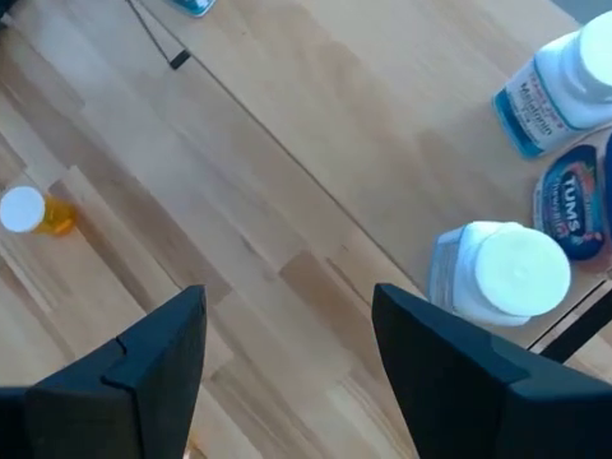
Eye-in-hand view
Only counting the approach direction, the blue-capped jar at (596,190) is forward of the fingertip plane by 3.7 in.
The camera depth at the teal label at (570,198) is 8.4 in.
Depth-wise, along the approach, the white bottle at (578,87) lies in front of the fingers by 4.3 in.
